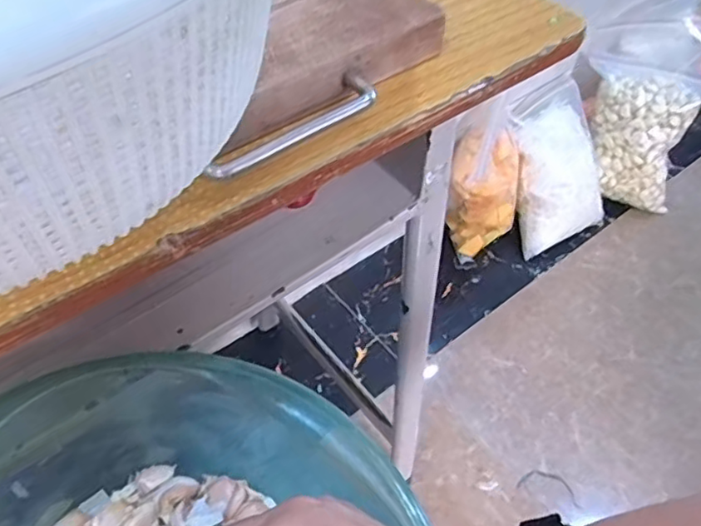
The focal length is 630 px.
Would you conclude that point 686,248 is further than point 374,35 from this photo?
Yes

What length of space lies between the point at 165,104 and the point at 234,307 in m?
0.249

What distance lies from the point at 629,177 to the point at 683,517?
1.018 meters

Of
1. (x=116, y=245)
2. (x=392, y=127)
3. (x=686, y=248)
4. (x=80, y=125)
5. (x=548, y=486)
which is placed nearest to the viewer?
(x=80, y=125)

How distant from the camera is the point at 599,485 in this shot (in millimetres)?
927

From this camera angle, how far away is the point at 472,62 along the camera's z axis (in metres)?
0.355

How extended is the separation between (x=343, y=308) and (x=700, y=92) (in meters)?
0.760

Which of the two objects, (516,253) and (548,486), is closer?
(548,486)

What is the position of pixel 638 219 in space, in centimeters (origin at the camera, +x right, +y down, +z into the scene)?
(56.5, -8.6, 123.5)

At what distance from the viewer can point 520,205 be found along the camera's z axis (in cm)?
118.6

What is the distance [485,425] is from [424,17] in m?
0.778

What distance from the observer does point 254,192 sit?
28.3 cm

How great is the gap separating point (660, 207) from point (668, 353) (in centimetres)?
33.6

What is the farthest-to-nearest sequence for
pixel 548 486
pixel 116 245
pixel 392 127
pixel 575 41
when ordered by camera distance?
pixel 548 486, pixel 575 41, pixel 392 127, pixel 116 245

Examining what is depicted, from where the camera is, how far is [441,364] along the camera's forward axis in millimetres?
1039

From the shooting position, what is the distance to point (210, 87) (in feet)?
0.675

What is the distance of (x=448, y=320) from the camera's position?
1123 millimetres

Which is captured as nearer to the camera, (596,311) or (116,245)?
(116,245)

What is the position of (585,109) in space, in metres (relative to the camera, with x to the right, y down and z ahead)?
(0.468, -0.305, 1.249)

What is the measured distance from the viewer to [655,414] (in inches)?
39.13

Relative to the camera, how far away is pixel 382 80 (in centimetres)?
34.1

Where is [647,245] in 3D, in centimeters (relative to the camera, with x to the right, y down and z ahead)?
(56.7, -3.3, 120.0)

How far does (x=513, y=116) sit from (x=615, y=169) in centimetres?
23.1
